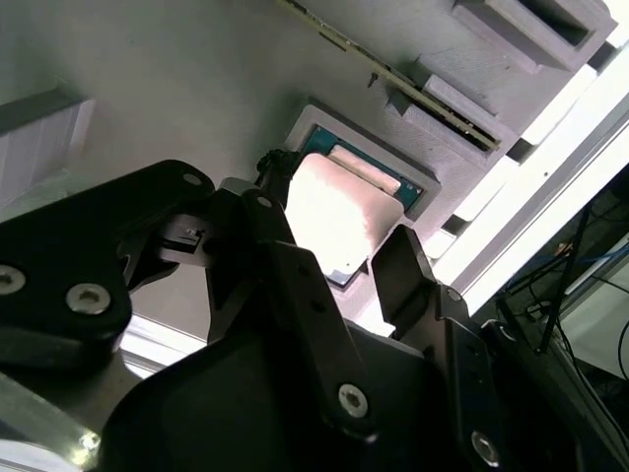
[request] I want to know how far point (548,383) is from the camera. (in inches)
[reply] 3.8 inches
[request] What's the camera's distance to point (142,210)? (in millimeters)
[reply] 88 millimeters
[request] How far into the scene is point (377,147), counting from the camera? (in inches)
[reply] 5.4 inches
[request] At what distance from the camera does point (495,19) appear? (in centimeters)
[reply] 11.0 centimeters
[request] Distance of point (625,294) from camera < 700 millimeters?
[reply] No
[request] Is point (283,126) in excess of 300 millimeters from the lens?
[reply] No
